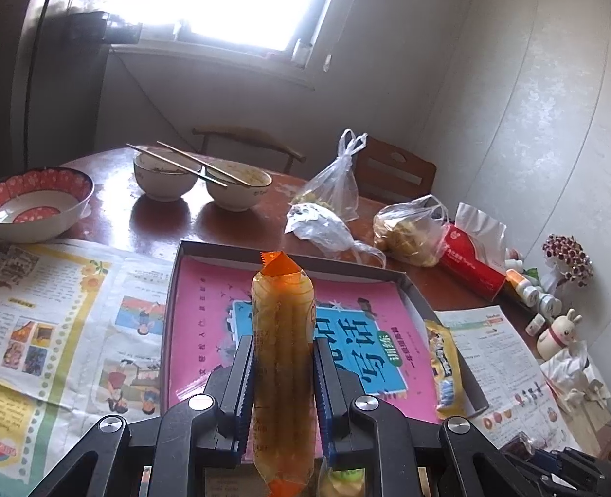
Depth to pixel column 413, row 99, please.
A. 574.1 cm
B. 276.2 cm
C. 63.9 cm
D. 132.8 cm
D. 132.8 cm
Depth to the red-rimmed bowl at column 33, row 202, please.
A. 29.3 cm
B. 50.3 cm
C. 86.3 cm
A. 29.3 cm
Depth to the long orange snack packet at column 282, row 324, please.
A. 2.6 cm
B. 5.3 cm
C. 10.8 cm
C. 10.8 cm
Depth to pixel column 308, row 203, please.
A. 230.6 cm
B. 107.9 cm
C. 50.5 cm
D. 23.7 cm
C. 50.5 cm
Depth to pixel column 392, row 98, please.
A. 130.7 cm
B. 210.5 cm
C. 81.1 cm
D. 339.1 cm
A. 130.7 cm
Depth to pixel column 386, row 241, please.
A. 53.5 cm
B. 19.4 cm
C. 38.2 cm
D. 27.2 cm
A. 53.5 cm
